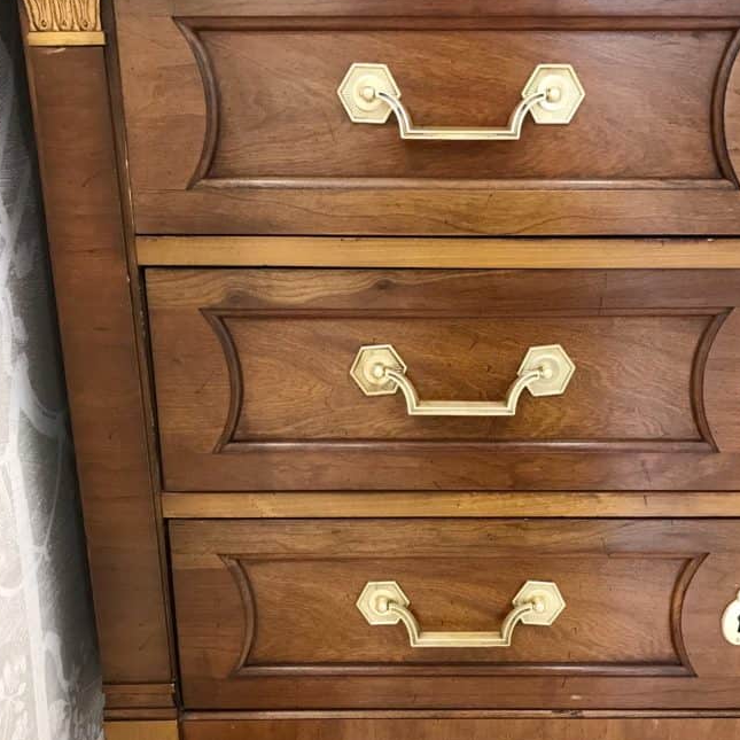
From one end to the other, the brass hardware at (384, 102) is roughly 14 cm.
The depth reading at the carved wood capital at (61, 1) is 87 cm.
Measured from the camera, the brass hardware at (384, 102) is 90 cm away.
